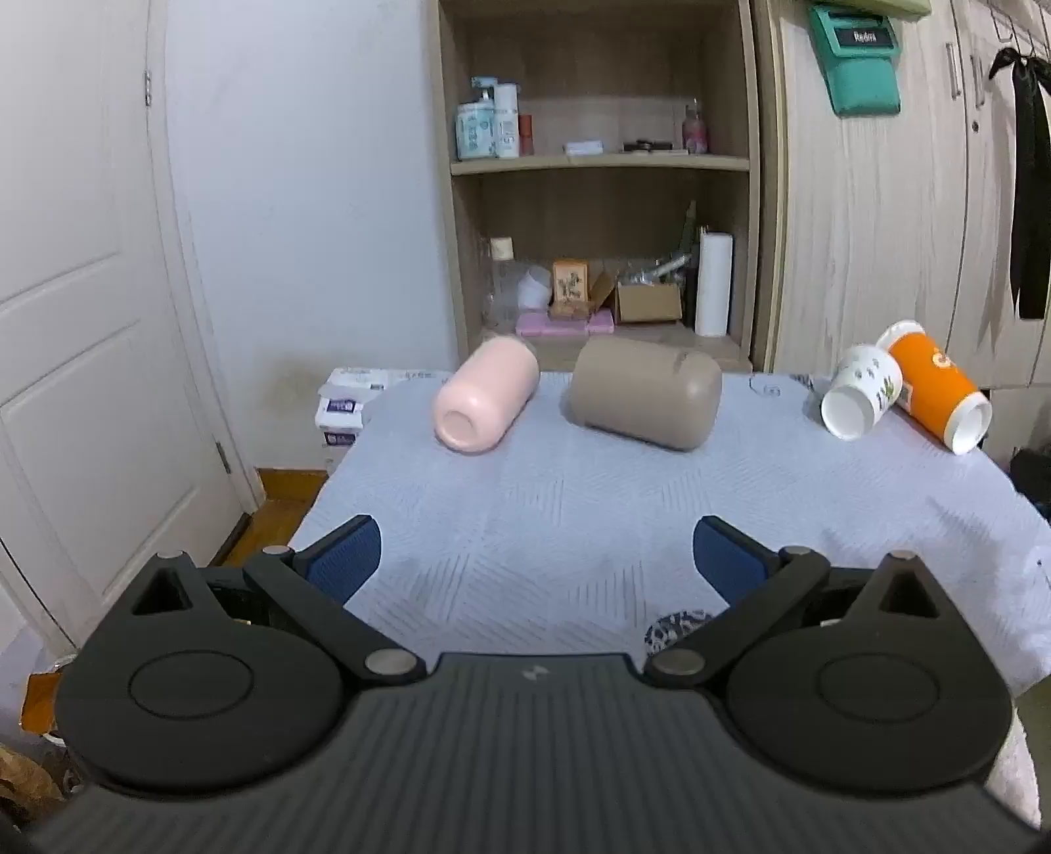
Could you tell me the width of the pink cup at column 476, row 407? I need it in m. Just the number. 0.059
Does a 0.15 m opening suffice to grasp the large taupe cup at column 655, row 393 across its width? yes
Between the large taupe cup at column 655, row 393 and the pink cup at column 476, row 407, how far is it? I need it in m. Just the number. 0.130
Along its longest axis, how long is the large taupe cup at column 655, row 393? I need it in m. Just the number. 0.113
I'd like the distance from the camera to the pink cup at column 476, row 407. I need it in m. Just the number. 0.352
